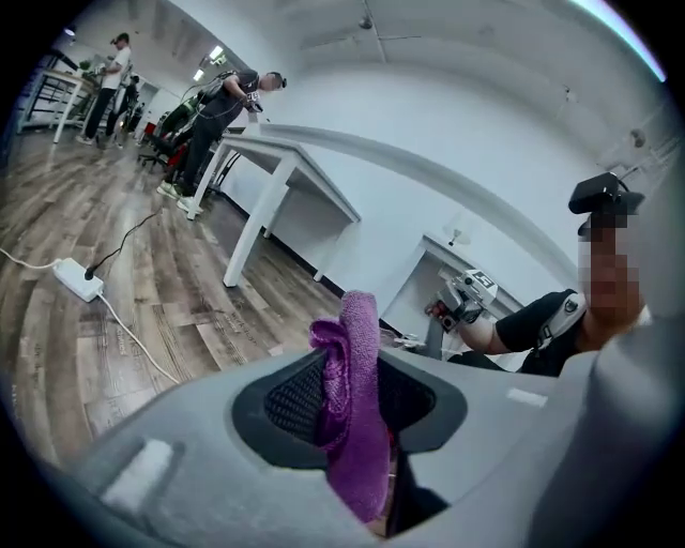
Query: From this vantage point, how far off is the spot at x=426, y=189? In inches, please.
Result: 48.7 inches.
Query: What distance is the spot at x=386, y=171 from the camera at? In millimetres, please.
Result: 1368 millimetres.
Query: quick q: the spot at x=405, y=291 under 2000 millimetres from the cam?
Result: Yes.
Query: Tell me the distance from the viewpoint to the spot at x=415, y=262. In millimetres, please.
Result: 777 millimetres.
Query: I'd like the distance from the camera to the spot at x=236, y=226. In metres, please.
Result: 1.536 metres.
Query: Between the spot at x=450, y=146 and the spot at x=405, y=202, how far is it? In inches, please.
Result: 26.2 inches.
